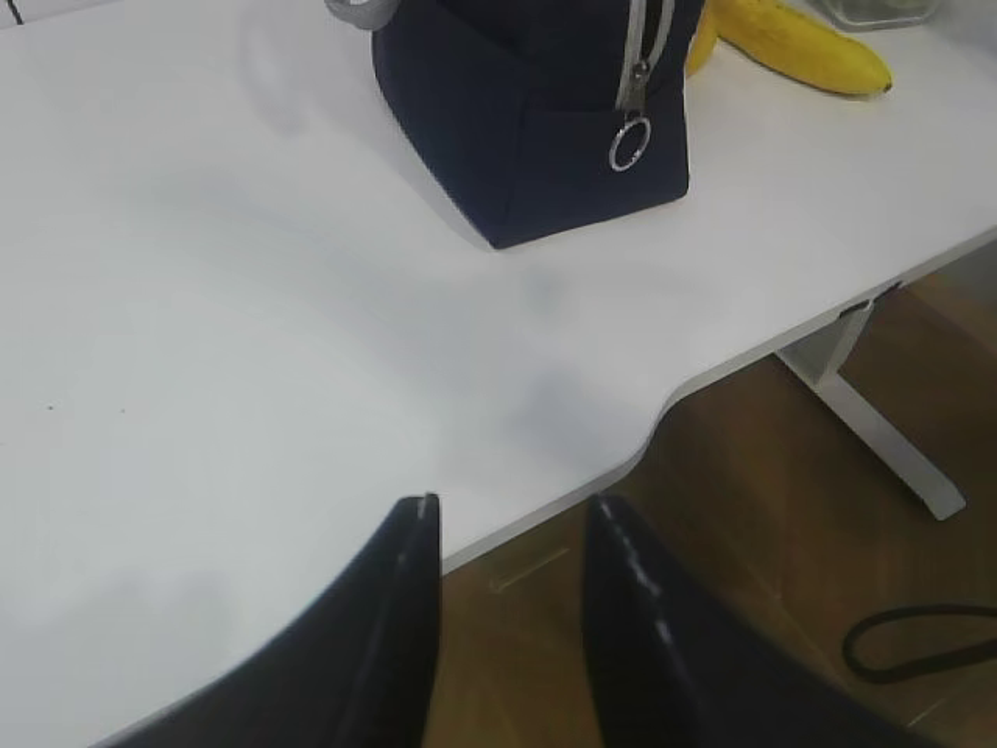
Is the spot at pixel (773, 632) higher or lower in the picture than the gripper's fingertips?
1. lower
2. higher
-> 1.
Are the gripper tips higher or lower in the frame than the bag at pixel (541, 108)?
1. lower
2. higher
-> 1.
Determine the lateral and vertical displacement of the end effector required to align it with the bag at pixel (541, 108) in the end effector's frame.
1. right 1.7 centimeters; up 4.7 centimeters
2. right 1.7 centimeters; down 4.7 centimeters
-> 1.
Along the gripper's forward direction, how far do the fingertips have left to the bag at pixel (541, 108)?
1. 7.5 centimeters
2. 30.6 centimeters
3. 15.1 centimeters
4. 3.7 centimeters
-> 2.
